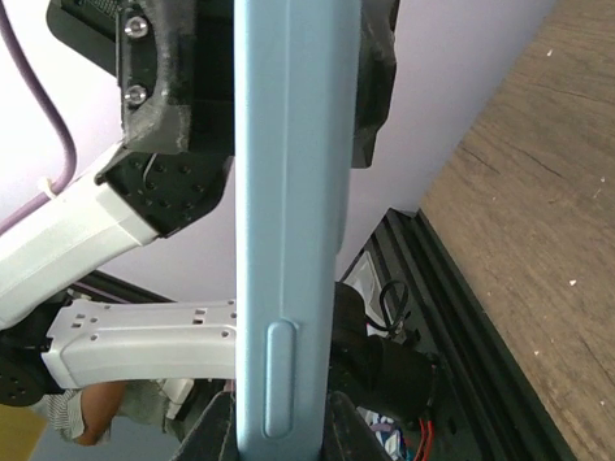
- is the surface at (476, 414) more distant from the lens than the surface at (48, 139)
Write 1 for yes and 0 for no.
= 0
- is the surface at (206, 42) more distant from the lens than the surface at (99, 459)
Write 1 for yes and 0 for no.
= 0
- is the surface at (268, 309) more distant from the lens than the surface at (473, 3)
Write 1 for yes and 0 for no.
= 0
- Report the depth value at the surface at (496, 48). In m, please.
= 0.618
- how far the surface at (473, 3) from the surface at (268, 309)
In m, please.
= 0.627
